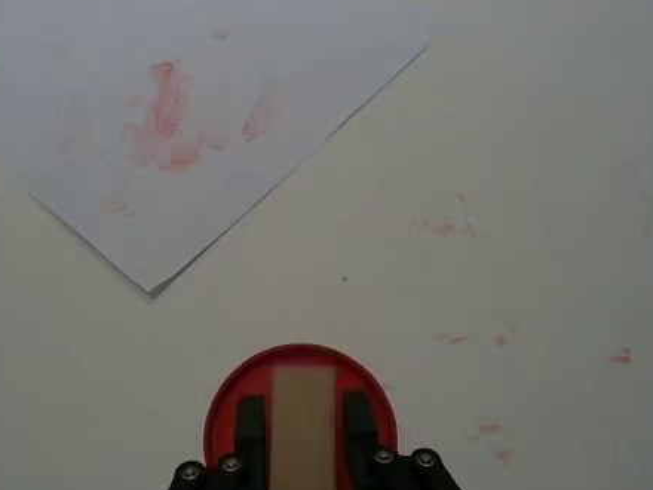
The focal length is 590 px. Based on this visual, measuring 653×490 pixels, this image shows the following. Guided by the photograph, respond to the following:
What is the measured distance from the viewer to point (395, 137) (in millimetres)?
267

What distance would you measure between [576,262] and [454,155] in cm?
6.8

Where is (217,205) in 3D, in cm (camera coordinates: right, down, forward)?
(-4.7, -1.7, 24.9)

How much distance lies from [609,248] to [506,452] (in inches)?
3.76

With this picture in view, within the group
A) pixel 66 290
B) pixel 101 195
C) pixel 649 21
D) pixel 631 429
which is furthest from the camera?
pixel 649 21

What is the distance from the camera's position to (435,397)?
0.21 m

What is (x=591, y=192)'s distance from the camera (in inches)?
9.96

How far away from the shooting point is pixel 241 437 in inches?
5.88

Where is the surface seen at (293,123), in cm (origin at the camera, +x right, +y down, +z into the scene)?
(-1.6, -5.6, 27.1)

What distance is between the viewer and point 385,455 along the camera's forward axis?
0.475ft

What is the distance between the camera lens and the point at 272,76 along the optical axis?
284 mm

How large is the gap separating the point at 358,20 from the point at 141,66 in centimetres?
11.2

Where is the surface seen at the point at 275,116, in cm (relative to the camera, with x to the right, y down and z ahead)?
(-2.4, -6.0, 27.3)

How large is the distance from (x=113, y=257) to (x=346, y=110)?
0.408 feet

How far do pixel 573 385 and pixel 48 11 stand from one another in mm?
309

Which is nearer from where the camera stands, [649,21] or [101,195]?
[101,195]

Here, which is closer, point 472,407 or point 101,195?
point 472,407

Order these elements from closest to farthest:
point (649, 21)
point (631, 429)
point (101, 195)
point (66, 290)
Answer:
1. point (631, 429)
2. point (66, 290)
3. point (101, 195)
4. point (649, 21)

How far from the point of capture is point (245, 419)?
15.5 cm

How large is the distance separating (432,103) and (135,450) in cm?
19.7

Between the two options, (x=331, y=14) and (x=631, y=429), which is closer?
(x=631, y=429)

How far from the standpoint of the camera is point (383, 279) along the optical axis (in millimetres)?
232

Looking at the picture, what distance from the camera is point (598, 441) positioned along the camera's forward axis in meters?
0.20
